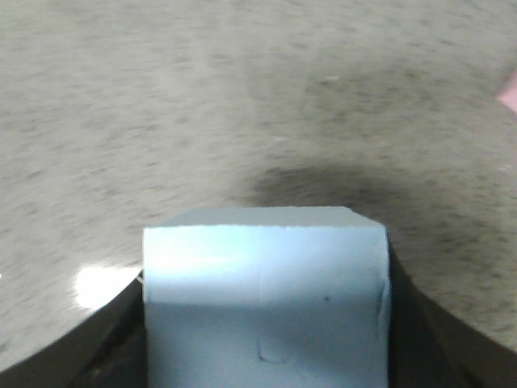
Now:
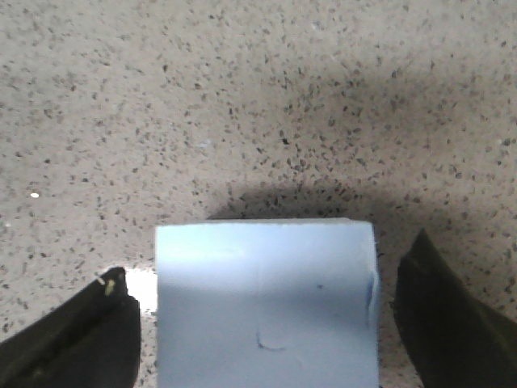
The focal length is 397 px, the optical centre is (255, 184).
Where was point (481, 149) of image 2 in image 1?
[246, 179]
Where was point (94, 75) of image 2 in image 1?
out of view
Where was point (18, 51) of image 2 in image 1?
out of view
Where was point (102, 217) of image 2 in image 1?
out of view
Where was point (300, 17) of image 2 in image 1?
[112, 72]
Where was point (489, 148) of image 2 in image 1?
[253, 177]
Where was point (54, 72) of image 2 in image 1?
out of view
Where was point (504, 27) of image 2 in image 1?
[266, 83]
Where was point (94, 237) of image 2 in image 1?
out of view
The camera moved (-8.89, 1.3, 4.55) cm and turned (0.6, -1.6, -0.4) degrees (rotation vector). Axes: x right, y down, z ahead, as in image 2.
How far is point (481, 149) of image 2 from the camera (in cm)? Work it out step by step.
Same point in image 1: (246, 179)
Lens distortion: small
Without the rotation = (246, 179) rotated by (-0.6, 1.6, 0.4) degrees = (257, 183)
Disparity in x = 257 - 481 = -224 px
Pixels from centre = 257 - 255 = 2 px
Depth = (focal length * move right - pixels from centre * move ahead) / disparity = (397 * (-8.89) - 2 * 4.55) / (-224) = (-3529.33 - 9.1) / (-224) = -3538.43 / (-224) = 15.8 cm
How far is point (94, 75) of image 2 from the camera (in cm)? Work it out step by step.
Same point in image 1: out of view, so can't triangulate
Depth by eye ≈ 17.6 cm
